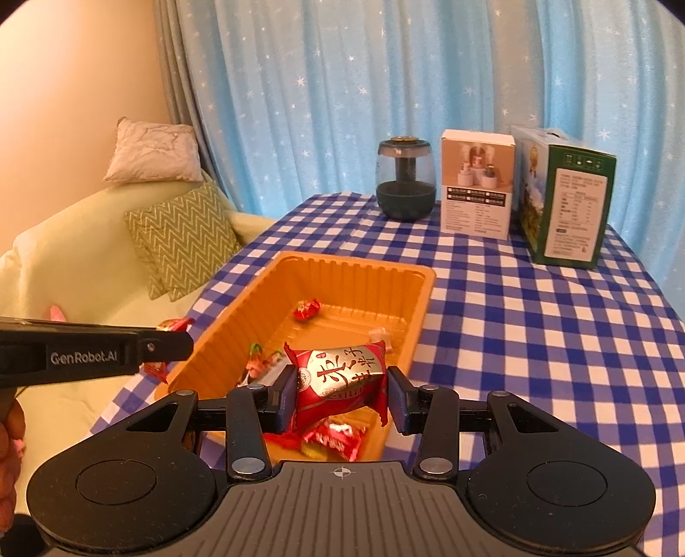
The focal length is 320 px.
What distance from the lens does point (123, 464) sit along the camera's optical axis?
49mm

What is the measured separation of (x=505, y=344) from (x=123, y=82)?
1790 mm

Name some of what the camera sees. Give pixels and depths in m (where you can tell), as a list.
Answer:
- red candy [306,308]: 0.408 m
- orange tray [411,291]

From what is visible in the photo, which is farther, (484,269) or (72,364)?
(484,269)

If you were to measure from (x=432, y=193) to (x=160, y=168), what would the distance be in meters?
1.091

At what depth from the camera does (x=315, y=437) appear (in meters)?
0.257

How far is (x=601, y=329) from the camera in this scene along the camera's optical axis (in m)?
0.324

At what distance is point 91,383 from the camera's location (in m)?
0.785

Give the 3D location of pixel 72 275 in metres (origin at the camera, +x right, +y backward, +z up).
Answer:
(-1.028, -0.901, 0.080)

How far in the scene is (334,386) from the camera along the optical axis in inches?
4.97

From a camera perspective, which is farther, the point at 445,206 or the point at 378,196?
the point at 378,196

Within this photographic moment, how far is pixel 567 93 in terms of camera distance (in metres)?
0.512

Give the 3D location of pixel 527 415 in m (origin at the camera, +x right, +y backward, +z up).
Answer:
(0.051, -0.074, -0.033)

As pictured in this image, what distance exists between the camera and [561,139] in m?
0.388

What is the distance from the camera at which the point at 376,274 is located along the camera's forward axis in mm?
393

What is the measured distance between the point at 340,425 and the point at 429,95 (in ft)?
2.636

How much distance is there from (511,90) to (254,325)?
27.29 inches

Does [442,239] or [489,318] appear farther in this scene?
[442,239]
